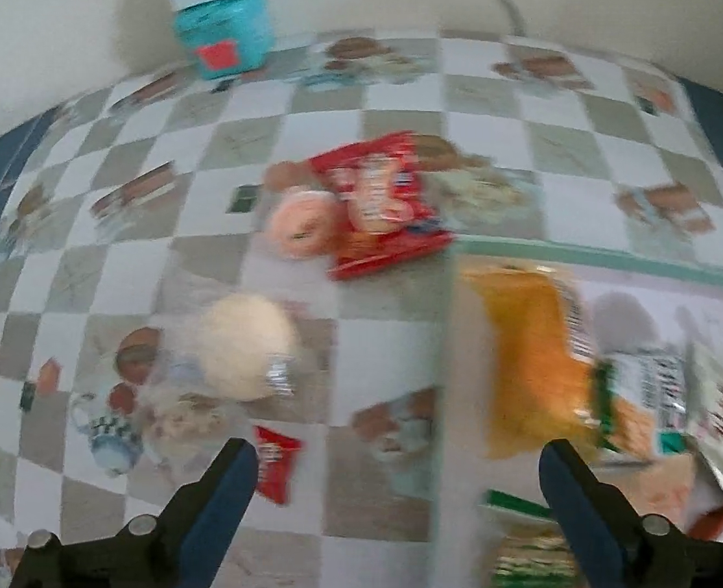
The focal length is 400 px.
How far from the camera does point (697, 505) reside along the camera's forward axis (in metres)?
0.153

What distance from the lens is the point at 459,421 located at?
197mm

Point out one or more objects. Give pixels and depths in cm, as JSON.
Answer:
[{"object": "table", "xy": [398, 85], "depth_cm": 32.1}, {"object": "round pink-orange snack", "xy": [301, 225], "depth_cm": 23.2}]

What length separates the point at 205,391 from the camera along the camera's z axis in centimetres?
22.1

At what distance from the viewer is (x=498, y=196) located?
25.9 centimetres

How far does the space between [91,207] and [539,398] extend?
0.384 metres

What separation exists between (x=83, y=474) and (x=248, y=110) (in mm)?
323

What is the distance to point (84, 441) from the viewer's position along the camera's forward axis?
215mm

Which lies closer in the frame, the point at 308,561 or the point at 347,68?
the point at 308,561

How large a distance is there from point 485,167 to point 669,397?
198 mm

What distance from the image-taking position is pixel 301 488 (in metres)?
0.194

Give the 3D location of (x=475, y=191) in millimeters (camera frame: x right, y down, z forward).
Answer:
(77, -72, 262)

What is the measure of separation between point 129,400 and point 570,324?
0.864 ft

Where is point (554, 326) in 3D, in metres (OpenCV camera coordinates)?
(0.087, 0.014, 0.165)

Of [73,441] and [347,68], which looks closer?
[73,441]

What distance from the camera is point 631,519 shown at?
0.061 meters

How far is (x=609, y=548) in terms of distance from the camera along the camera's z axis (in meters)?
0.057

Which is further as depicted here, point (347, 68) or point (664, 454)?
point (347, 68)
